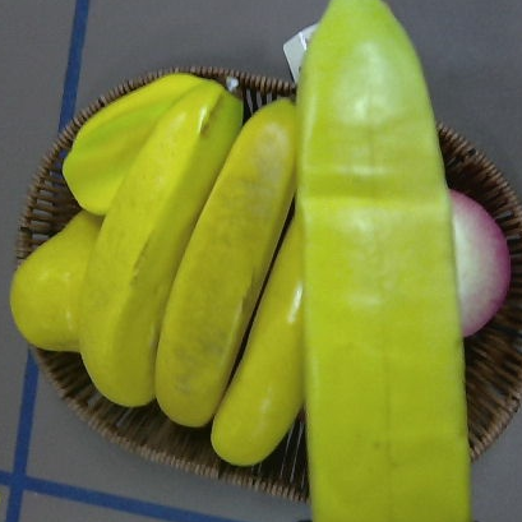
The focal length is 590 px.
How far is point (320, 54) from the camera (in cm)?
13.9
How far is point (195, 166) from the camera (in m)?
0.279
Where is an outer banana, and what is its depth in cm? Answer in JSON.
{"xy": [161, 195], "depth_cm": 27.6}
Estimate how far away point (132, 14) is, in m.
0.388
